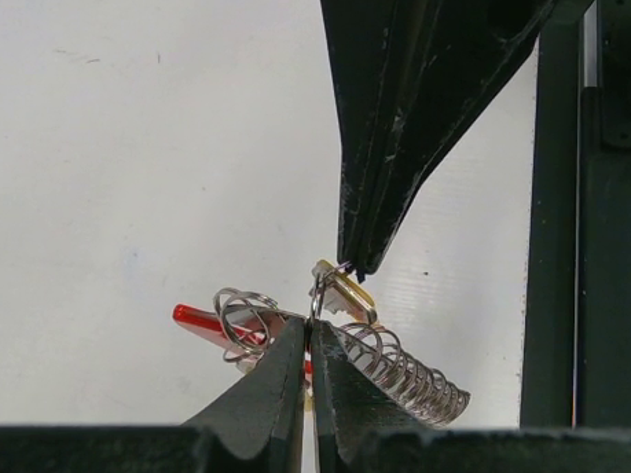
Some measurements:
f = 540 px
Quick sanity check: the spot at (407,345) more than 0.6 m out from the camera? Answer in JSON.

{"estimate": false}

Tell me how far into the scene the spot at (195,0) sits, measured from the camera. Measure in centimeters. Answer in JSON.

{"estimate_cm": 55.7}

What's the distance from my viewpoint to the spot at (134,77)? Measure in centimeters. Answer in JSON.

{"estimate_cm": 52.1}

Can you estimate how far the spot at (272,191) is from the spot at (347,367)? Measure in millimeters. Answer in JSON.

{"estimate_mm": 346}

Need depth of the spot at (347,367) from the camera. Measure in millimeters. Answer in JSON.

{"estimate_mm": 105}

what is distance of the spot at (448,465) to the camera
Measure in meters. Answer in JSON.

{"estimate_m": 0.032}

